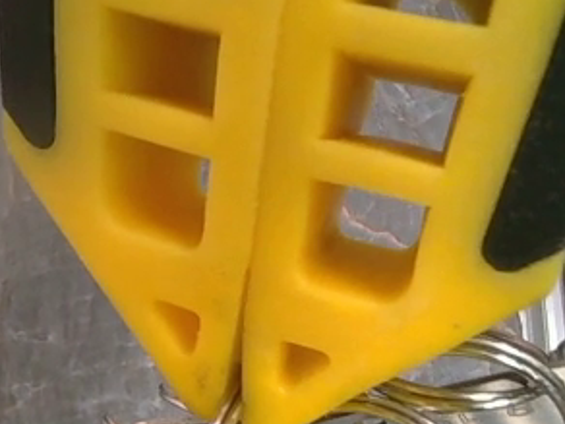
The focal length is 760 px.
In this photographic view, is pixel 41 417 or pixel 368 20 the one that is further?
pixel 41 417

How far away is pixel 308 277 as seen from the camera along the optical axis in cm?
7.0

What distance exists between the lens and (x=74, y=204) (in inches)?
2.84

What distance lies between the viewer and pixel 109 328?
319 mm

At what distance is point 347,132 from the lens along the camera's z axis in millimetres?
68

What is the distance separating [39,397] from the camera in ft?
0.993

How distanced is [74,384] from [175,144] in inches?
10.35

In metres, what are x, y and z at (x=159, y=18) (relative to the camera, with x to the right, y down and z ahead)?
(-0.010, -0.016, 0.062)

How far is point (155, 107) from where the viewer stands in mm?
66

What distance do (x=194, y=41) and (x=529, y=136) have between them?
0.031m

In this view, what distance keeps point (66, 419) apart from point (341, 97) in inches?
10.50

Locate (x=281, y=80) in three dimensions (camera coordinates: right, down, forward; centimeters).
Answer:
(0.0, -1.1, 6.1)

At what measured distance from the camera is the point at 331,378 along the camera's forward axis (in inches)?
2.91

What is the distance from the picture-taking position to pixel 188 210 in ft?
0.252

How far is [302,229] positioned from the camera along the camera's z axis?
0.067 meters

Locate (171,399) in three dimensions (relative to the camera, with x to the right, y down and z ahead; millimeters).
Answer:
(-45, 75, 300)

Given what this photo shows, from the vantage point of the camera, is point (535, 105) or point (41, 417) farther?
point (41, 417)

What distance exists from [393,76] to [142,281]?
31 mm

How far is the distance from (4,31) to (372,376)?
4.6cm
